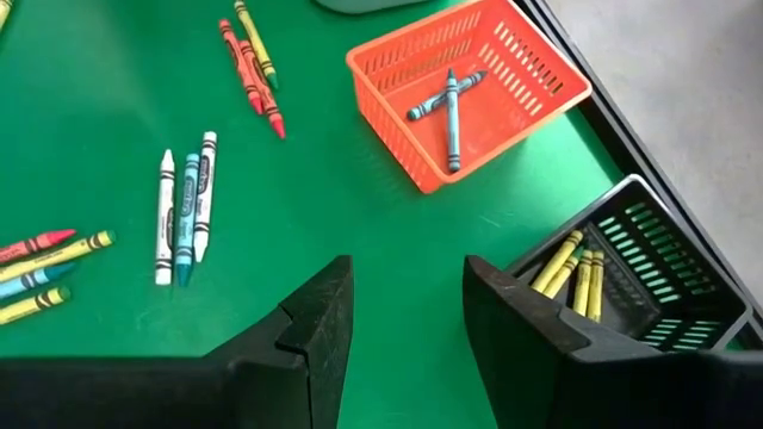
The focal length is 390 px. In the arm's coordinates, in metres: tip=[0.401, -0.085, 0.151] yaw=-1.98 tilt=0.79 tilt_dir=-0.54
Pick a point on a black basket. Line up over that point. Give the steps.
Black basket: at (631, 280)
Where the gripper would land: (364, 336)
Gap right in the picture ≈ 0.203 m
Gap up in the picture ≈ 0.044 m
Picture right, in the arm's axes = (cos(yaw), sin(yaw)) = (cos(-1.98), sin(-1.98)) = (-0.398, -0.917)
Picture up, in the arm's axes = (-sin(yaw), cos(yaw)) = (0.917, -0.398)
Move = gap right × picture right + gap up × picture up = 0.203 × (-0.398, -0.917) + 0.044 × (0.917, -0.398) = (-0.040, -0.204) m
Goal = tip + move = (0.401, -0.085) + (-0.040, -0.204) = (0.361, -0.289) m
Distance to move = √((-0.040)² + (-0.204)²) = 0.208 m
Lined up before the move (within 0.02 m)? 0.208 ≥ 0.02, so no
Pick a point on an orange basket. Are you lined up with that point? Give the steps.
Orange basket: at (491, 117)
Where the gripper would land: (364, 336)
Gap right in the picture ≈ 0.103 m
Gap up in the picture ≈ 0.179 m
Picture right, in the arm's axes = (cos(yaw), sin(yaw)) = (cos(-1.98), sin(-1.98)) = (-0.398, -0.917)
Picture up, in the arm's axes = (-sin(yaw), cos(yaw)) = (0.917, -0.398)
Move = gap right × picture right + gap up × picture up = 0.103 × (-0.398, -0.917) + 0.179 × (0.917, -0.398) = (0.123, -0.166) m
Goal = tip + move = (0.401, -0.085) + (0.123, -0.166) = (0.524, -0.251) m
Distance to move = √(0.123² + (-0.166)²) = 0.207 m
Lined up (within 0.02 m)? 0.207 ≥ 0.02, so no
